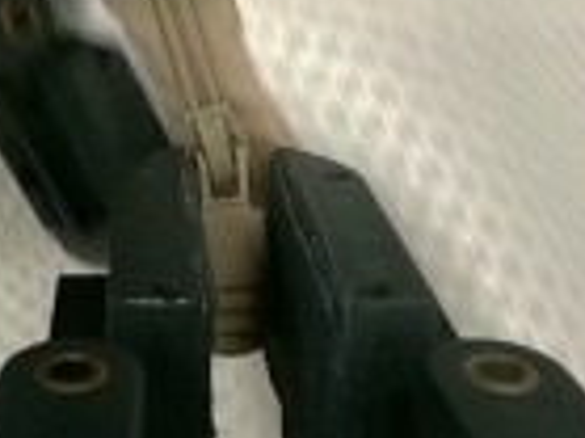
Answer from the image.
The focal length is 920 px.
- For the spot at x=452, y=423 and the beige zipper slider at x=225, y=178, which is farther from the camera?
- That's the beige zipper slider at x=225, y=178.
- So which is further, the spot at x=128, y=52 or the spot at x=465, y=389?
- The spot at x=128, y=52.
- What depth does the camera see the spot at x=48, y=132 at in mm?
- Around 102 mm.
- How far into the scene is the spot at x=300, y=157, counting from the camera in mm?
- The depth is 96 mm.
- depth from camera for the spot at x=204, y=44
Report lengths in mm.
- 98 mm, roughly.
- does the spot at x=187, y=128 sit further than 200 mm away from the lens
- no
